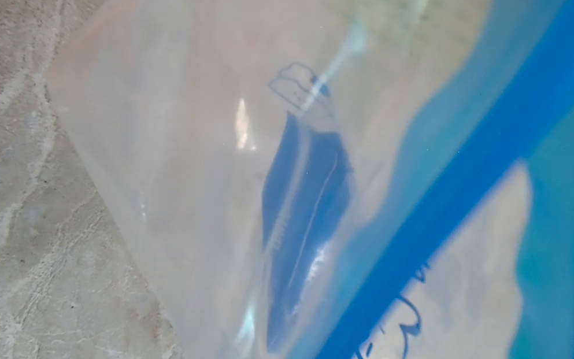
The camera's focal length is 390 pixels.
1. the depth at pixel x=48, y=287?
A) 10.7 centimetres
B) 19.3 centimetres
B
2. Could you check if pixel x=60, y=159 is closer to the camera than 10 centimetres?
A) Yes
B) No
B
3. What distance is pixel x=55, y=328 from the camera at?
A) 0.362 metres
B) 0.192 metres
B
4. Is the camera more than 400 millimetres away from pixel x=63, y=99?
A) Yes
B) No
B
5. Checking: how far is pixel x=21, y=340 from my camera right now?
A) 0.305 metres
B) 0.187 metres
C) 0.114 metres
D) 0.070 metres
B
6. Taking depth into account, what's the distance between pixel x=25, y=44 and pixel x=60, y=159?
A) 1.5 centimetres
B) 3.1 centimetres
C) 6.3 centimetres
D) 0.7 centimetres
C
